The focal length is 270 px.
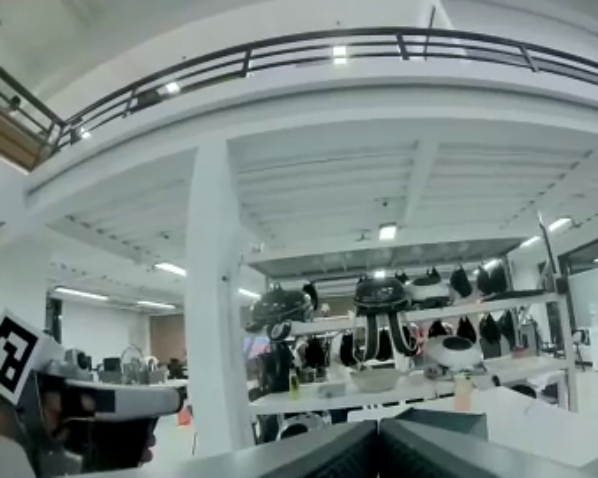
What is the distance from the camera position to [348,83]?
66.75 inches

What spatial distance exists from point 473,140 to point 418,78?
0.610m

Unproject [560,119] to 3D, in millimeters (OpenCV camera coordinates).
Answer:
(1754, -1003, 1326)

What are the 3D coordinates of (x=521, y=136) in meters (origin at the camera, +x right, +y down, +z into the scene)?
(1.553, -0.860, 1.542)

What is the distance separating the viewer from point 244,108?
189.5 cm

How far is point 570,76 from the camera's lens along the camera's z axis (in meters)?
1.647

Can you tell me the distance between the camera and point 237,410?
4.266 feet

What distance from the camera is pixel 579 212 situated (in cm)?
280.6

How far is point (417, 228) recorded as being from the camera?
369.6 centimetres

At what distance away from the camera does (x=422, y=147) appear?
6.706 feet

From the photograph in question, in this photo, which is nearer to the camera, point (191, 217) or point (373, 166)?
point (191, 217)

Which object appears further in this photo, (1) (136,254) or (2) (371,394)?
(1) (136,254)

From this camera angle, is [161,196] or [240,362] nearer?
[240,362]

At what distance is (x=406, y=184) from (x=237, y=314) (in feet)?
7.113

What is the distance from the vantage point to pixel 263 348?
1.858 metres

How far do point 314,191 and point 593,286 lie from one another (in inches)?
196.99

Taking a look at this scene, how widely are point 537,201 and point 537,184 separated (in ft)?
1.747

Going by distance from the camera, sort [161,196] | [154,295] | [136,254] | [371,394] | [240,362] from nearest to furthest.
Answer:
1. [371,394]
2. [240,362]
3. [161,196]
4. [136,254]
5. [154,295]

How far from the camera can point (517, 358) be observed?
1.273 metres

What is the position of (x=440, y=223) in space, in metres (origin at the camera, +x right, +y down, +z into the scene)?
(1.999, -0.295, 3.558)

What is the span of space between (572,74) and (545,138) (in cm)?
119.1

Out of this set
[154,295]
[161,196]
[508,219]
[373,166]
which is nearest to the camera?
[373,166]

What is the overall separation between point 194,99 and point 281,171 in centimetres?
98.7
